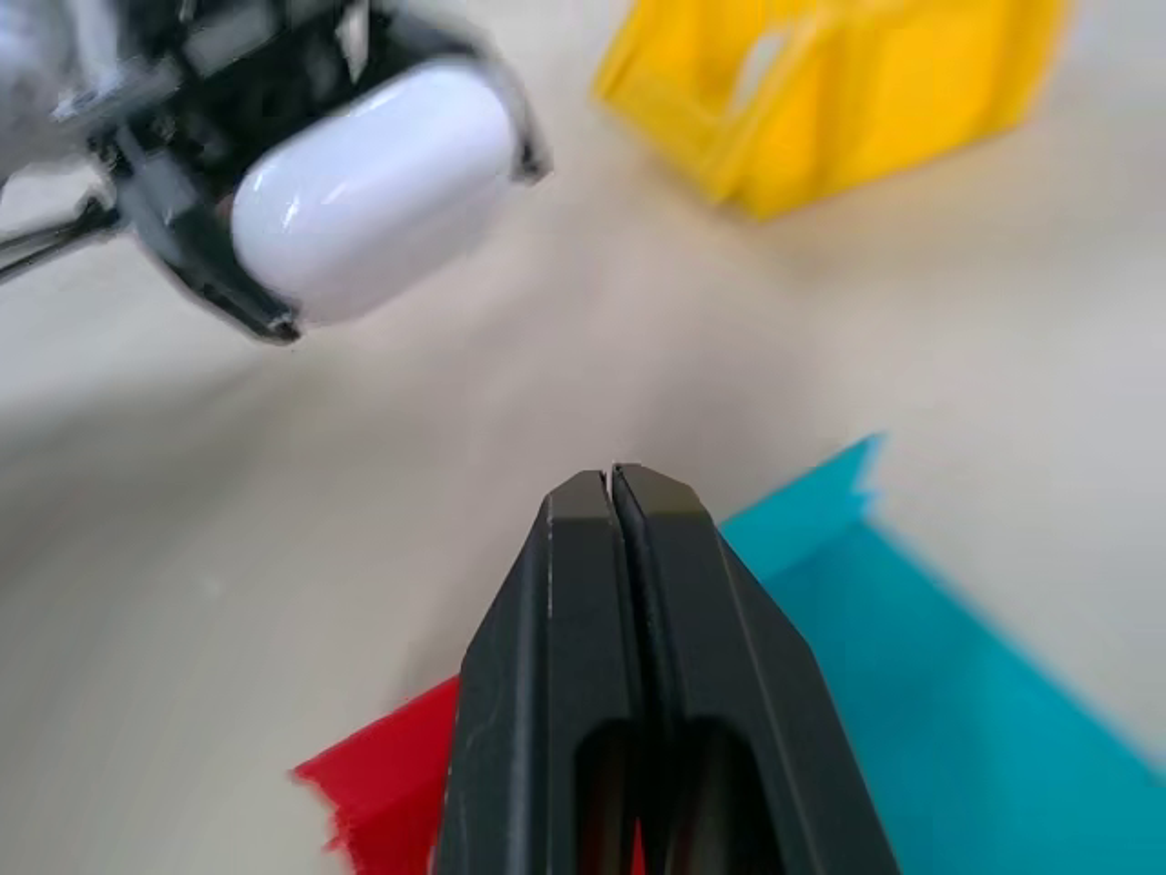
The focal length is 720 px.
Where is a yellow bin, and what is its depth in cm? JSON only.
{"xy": [784, 101], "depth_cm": 26.4}
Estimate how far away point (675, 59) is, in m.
0.351
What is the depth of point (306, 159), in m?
0.124
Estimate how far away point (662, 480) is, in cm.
8.8
